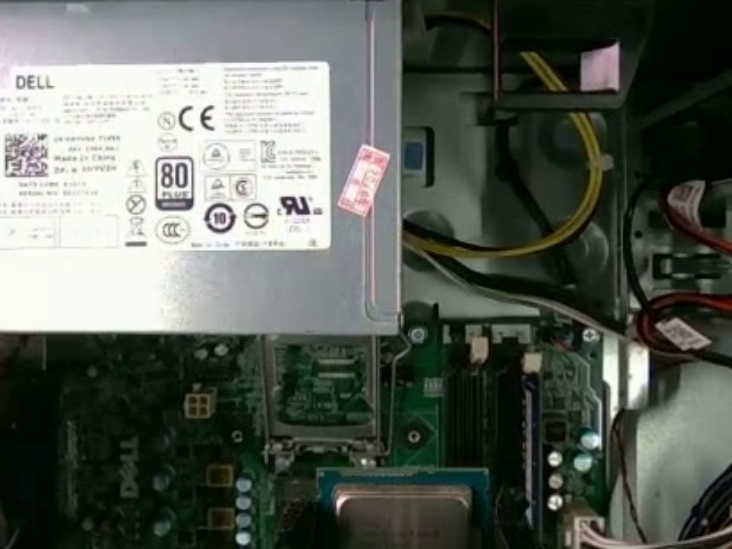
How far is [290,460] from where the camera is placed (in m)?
0.30

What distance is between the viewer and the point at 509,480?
0.29 metres

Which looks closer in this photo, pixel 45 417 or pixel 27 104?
pixel 27 104

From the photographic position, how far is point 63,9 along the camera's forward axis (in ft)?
0.52

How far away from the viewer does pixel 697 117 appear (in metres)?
0.26

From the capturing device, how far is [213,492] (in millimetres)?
302

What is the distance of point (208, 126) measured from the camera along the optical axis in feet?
0.52

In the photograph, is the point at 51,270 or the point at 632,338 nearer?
the point at 51,270

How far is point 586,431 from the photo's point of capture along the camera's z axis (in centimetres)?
29.5

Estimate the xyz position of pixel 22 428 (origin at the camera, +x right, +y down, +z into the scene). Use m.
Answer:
(-0.115, 0.052, 0.237)

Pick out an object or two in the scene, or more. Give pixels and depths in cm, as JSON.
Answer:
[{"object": "power supply", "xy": [115, 156], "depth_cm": 16.0}]

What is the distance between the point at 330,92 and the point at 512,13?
0.04 metres

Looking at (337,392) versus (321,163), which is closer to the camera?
(321,163)

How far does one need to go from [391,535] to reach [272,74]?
10.5 cm

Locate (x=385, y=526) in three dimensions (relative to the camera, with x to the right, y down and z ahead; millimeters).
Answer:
(4, 54, 155)

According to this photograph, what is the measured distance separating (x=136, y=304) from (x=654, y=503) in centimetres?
25.8

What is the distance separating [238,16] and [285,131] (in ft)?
0.09

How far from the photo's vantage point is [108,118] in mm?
160
